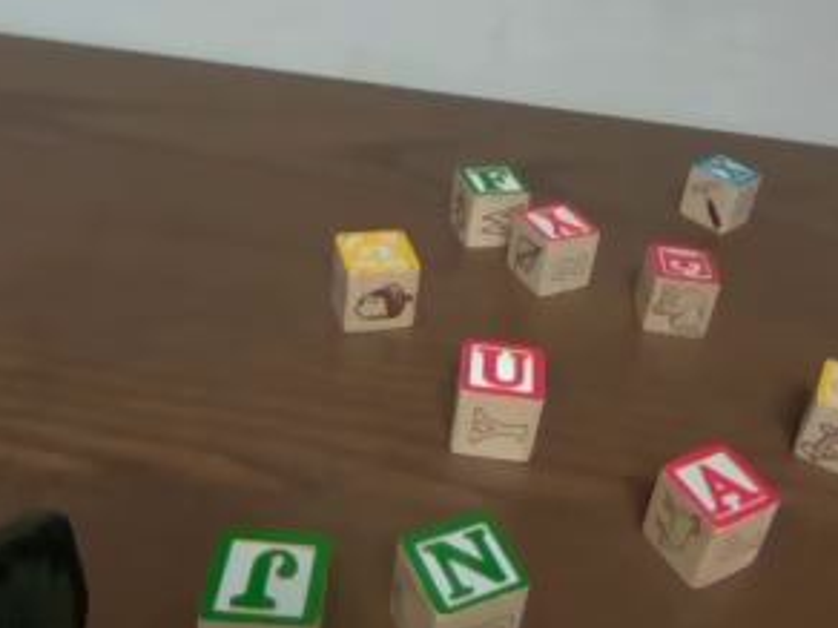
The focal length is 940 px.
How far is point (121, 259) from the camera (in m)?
0.402
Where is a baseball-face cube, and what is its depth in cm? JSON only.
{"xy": [710, 517], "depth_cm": 29.1}
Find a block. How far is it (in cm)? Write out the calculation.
Pixel: (262, 603)
Endpoints: (203, 605), (320, 619)
Apparent size = √((320 − 203)² + (619 − 605)²) = 118 px
Real size ≈ 3.0 cm
Distance = focal length × real size ÷ apparent size = 940 × 3.0 ÷ 118 = 23.9 cm
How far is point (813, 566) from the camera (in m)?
0.321
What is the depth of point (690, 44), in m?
0.609
